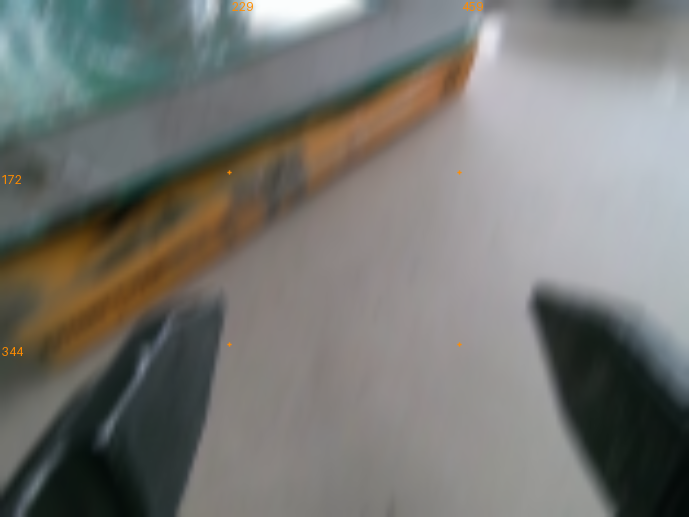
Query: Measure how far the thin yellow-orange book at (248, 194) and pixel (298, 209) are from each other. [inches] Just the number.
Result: 1.2
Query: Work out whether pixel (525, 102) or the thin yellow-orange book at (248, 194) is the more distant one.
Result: pixel (525, 102)
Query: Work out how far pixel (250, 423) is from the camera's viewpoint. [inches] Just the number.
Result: 5.5
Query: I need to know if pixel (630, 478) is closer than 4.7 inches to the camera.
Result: Yes
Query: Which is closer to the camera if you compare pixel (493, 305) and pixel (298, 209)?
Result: pixel (493, 305)
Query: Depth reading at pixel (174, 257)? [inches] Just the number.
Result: 6.8
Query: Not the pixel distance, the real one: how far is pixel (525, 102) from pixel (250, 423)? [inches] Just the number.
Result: 9.4
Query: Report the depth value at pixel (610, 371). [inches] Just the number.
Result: 2.9
